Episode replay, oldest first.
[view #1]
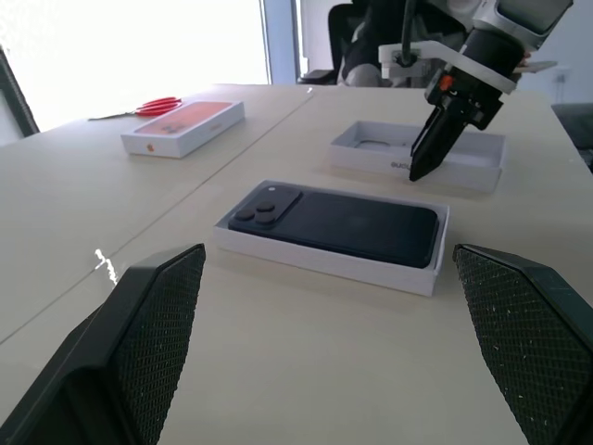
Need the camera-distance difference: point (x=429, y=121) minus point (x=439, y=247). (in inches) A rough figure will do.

Looks like 4 in.

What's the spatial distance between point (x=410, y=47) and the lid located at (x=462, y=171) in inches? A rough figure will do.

Close to 5 in.

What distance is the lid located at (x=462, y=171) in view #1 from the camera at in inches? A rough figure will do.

The depth is 14 in.

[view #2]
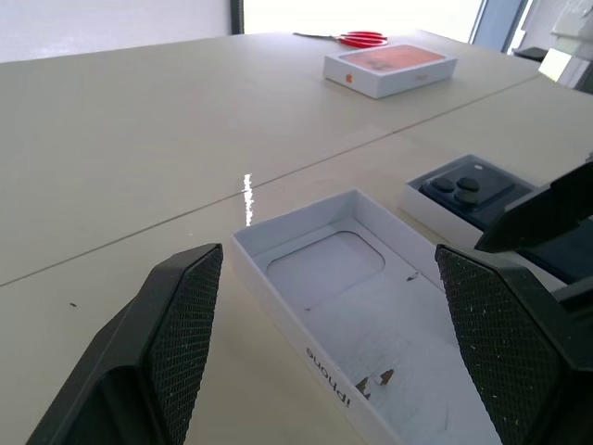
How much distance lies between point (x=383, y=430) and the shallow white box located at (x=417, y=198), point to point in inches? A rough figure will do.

Somewhere around 6 in.

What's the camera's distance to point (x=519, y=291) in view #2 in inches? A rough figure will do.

Roughly 3 in.

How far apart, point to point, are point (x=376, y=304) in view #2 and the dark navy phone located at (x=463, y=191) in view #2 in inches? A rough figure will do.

approx 4 in

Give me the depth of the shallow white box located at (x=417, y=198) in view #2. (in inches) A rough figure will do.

It's about 10 in away.

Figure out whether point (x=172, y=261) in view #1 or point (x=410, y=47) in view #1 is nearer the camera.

Point (x=172, y=261) in view #1 is closer.

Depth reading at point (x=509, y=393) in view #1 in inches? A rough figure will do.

Depth: 3 in.

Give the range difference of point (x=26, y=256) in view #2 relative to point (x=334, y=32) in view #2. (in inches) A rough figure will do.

Looks like -18 in.

